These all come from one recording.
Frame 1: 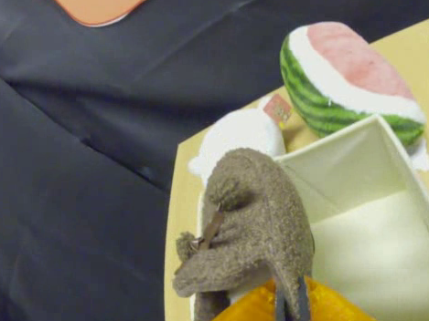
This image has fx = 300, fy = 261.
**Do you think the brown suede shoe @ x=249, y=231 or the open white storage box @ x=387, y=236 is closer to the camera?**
The brown suede shoe.

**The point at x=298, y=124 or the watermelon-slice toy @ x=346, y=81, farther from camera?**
The point at x=298, y=124.

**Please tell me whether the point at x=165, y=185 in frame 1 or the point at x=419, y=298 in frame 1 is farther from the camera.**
The point at x=165, y=185 in frame 1.

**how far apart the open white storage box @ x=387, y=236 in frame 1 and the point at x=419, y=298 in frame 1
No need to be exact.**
Approximately 10cm.

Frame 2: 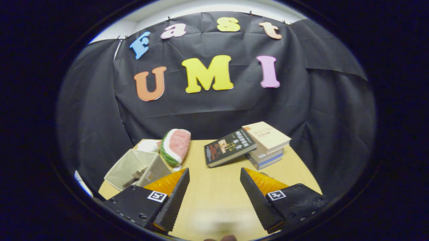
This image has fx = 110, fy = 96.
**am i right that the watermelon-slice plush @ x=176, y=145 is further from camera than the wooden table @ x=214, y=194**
Yes.

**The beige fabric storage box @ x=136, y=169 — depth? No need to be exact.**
Approximately 40cm.

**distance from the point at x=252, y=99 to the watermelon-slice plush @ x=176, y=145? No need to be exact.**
Approximately 64cm.

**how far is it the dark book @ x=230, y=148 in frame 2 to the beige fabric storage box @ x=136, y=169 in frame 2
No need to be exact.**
Approximately 54cm.

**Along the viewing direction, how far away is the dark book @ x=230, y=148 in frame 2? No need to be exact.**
Approximately 53cm.

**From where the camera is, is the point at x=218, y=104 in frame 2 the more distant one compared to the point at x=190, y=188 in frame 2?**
Yes.

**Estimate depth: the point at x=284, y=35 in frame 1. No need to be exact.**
Approximately 60cm.

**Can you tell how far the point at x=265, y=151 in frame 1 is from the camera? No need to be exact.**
Approximately 41cm.

